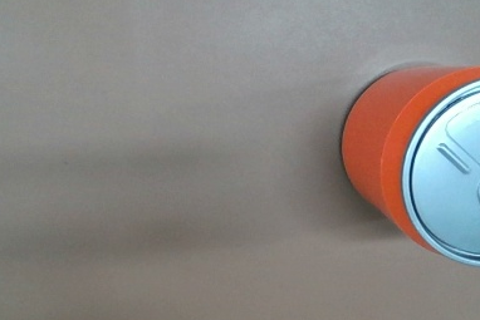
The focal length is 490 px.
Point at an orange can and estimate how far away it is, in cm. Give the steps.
Location: (476, 157)
Opposite edges: (469, 67), (469, 262)
Span in pixels = 262 - 67 = 195 px
True span ≈ 17.3 cm
Depth = focal length * true span / span in pixels = 490 * 17.3 / 195 = 43.5 cm
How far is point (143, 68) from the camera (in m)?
0.588
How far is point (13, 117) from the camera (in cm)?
60.4
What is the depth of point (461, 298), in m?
0.652
